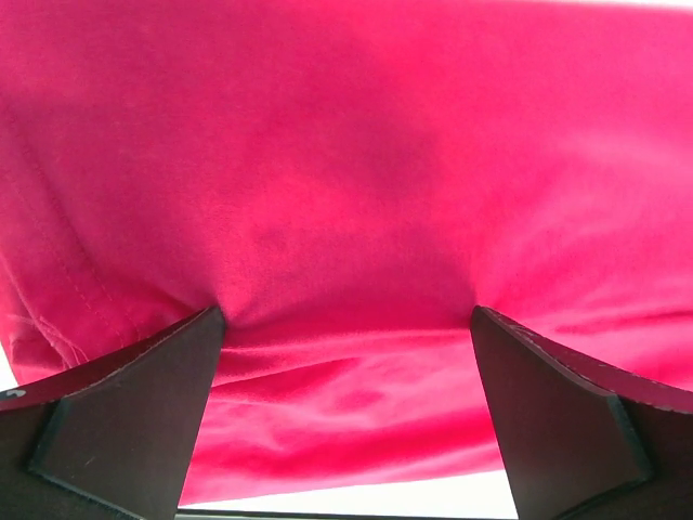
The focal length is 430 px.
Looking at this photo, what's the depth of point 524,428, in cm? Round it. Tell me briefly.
The camera sees point 524,428 at a depth of 10 cm.
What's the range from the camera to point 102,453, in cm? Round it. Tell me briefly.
Looking through the camera, point 102,453 is about 8 cm away.
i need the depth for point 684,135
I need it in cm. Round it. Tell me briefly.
The depth of point 684,135 is 13 cm.
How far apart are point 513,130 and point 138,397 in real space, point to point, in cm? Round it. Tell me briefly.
Going straight from point 513,130 to point 138,397 covers 12 cm.
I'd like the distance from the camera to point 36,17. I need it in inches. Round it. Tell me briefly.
The camera sees point 36,17 at a depth of 4 in.
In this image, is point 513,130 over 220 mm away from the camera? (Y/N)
N
